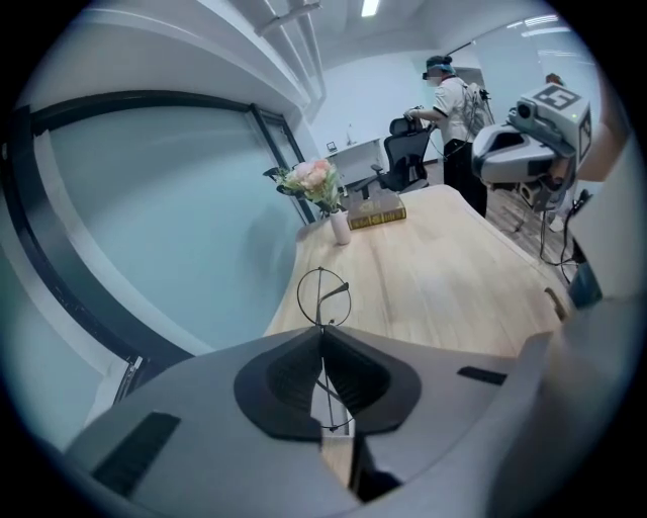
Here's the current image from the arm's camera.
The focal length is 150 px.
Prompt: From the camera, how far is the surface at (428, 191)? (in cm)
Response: approximately 58.6 cm

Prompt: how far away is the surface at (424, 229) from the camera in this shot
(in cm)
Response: approximately 43.4 cm

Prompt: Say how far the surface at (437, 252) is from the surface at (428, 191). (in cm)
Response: approximately 40.7 cm

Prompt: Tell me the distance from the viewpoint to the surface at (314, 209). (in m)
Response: approximately 1.907 m

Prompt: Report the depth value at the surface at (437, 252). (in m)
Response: approximately 0.353 m

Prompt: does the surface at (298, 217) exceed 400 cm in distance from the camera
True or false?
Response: false

